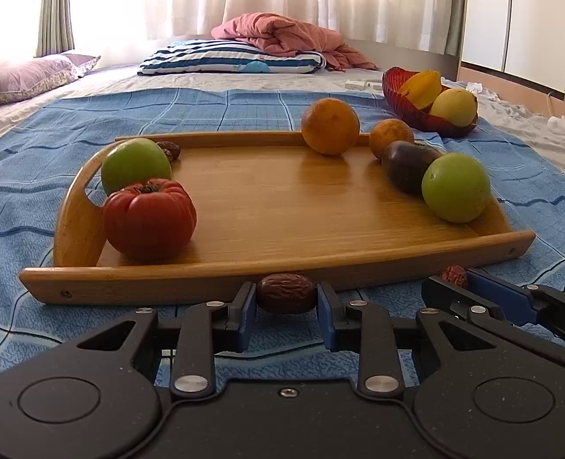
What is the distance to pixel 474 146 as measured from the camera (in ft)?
1.548

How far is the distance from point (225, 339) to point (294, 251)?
0.125m

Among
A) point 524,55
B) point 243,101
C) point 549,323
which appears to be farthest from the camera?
point 524,55

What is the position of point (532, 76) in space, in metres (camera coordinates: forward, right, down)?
(0.960, 1.068, -0.635)

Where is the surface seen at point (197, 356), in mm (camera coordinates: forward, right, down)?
(74, -21, 31)

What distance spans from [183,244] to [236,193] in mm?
98

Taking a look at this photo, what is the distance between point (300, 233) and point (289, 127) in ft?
0.922

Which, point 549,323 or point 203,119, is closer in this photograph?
point 549,323

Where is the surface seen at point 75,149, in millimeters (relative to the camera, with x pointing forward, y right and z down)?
(358, -275, -102)

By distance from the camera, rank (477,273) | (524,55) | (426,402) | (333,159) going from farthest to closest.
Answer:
(524,55) → (333,159) → (477,273) → (426,402)

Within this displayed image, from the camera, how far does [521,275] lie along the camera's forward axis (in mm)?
204

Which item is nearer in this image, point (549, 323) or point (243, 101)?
point (549, 323)

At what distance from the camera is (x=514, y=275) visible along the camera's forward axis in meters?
0.204

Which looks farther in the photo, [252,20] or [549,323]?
[252,20]

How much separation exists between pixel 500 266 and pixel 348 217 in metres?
0.133

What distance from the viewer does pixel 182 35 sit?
1.397 m

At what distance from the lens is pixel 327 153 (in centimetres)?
35.5

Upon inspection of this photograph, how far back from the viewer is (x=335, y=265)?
0.179 m

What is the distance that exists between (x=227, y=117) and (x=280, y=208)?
0.983 feet

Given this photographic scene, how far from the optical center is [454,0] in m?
1.364

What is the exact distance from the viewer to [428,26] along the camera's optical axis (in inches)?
57.85

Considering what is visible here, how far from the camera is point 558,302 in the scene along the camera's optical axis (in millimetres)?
112

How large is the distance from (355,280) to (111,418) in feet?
0.528
